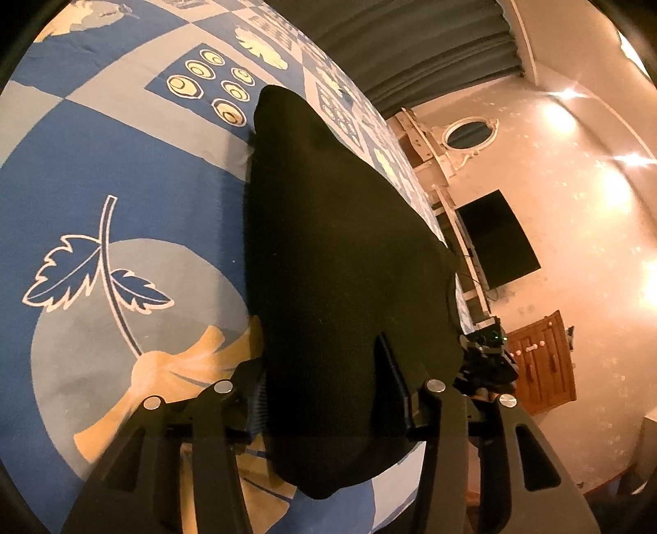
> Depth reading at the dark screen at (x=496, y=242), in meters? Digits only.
1.692
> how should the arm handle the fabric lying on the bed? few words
pinch gently, lift slowly, don't snag bedcover
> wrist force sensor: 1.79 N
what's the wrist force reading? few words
1.79 N
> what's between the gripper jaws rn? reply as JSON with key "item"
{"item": "dark folded cloth"}
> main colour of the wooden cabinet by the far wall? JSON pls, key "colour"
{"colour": "brown"}
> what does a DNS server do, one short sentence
It translates domain names into IP addresses.
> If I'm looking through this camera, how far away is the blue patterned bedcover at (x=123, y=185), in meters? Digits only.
0.076
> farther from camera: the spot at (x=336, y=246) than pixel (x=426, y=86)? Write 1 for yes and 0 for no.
0
